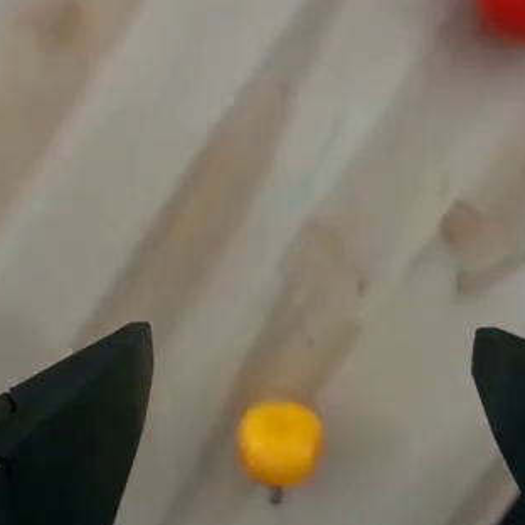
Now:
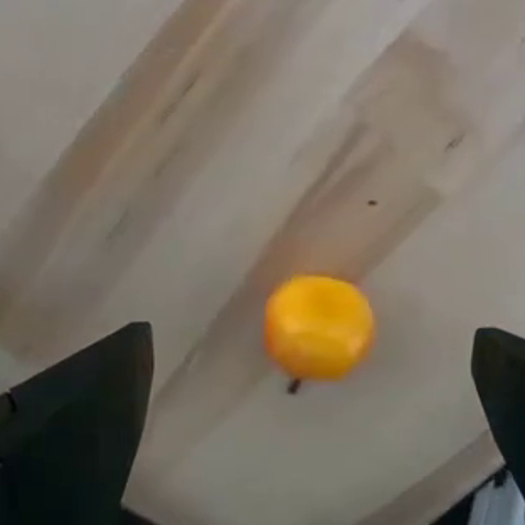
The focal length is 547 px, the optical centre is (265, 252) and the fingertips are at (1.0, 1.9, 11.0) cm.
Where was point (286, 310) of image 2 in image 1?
[250, 431]
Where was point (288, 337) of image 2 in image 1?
[254, 453]
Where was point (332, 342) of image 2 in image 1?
[288, 451]
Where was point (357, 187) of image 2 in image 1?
[296, 328]
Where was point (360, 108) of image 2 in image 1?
[287, 273]
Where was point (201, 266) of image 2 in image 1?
[186, 406]
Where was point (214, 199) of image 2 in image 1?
[190, 353]
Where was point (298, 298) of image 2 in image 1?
[258, 421]
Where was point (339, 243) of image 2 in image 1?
[288, 374]
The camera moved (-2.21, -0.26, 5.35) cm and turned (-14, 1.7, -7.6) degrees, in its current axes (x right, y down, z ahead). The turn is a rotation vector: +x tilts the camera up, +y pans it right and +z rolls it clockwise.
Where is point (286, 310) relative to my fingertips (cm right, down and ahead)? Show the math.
Match in image 1: (250, 431)
Lens distortion: small
Corrected for the turn = (250, 431) rotated by (14, -1.7, 7.6) degrees = (221, 288)
Shift in x = 221 − 286 = -65 px
Pixels from centre = 221 − 265 = -44 px
Depth = (focal length × move right − pixels from centre × move ahead) / shift = (547 × (-2.21) − (-44) × 5.35) / (-65) = (-1208.87 − (-235.4)) / (-65) = -973.47 / (-65) = 15.0 cm
Right of the camera = (x − centre x) × depth / focal length = (286 − 265) × 15.0 / 547 = 0.6 cm
Down from the camera = (y − centre y) × depth / focal length = (310 − 252) × 15.0 / 547 = 1.6 cm
Offset = (right, down, depth) − fingertips = (0.6, 1.6, 15.0) − (1.0, 1.9, 11.0) = (-0.4, -0.3, 4.0) cm
Between the fingers? no
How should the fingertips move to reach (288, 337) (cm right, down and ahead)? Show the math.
Match in image 1: (254, 453)
Lens distortion: small
Corrected for the turn = (254, 453) rotated by (14, -1.7, 7.6) degrees = (222, 308)
Shift in x = 222 − 288 = -66 px
Pixels from centre = 222 − 265 = -43 px
Depth = (focal length × move right − pixels from centre × move ahead) / shift = (547 × (-2.21) − (-43) × 5.35) / (-66) = (-1208.87 − (-230.05)) / (-66) = -978.82 / (-66) = 14.8 cm
Right of the camera = (x − centre x) × depth / focal length = (288 − 265) × 14.8 / 547 = 0.6 cm
Down from the camera = (y − centre y) × depth / focal length = (337 − 252) × 14.8 / 547 = 2.3 cm
Offset = (right, down, depth) − fingertips = (0.6, 2.3, 14.8) − (1.0, 1.9, 11.0) = (-0.4, 0.4, 3.8) cm
Between the fingers? no
